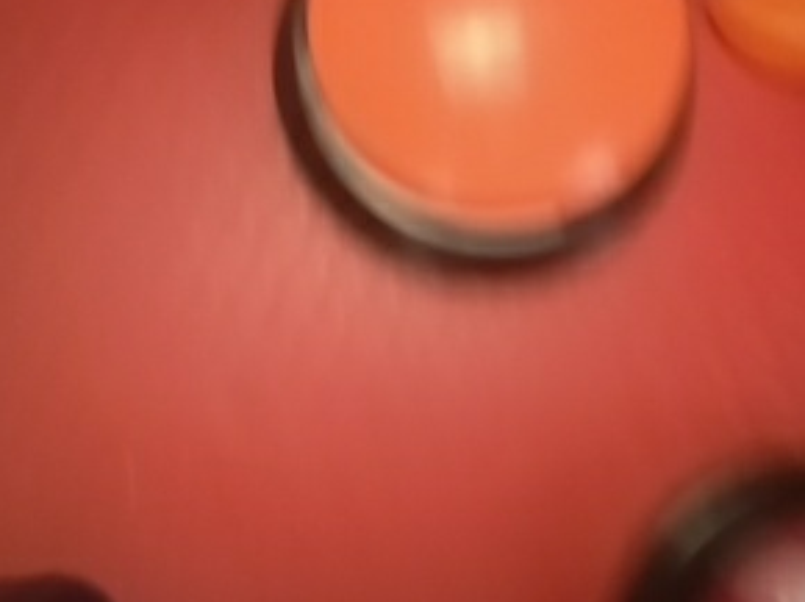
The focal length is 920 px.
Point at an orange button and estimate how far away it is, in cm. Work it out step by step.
Pixel: (492, 29)
Edge pixels: (301, 43), (687, 43)
Span in the image = 687 − 301 = 386 px
Physical span ≈ 7.1 cm
Depth = focal length × physical span / span in the image = 920 × 7.1 / 386 = 16.9 cm
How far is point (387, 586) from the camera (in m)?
0.19
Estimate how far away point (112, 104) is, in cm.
19.1
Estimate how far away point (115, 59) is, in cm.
19.2
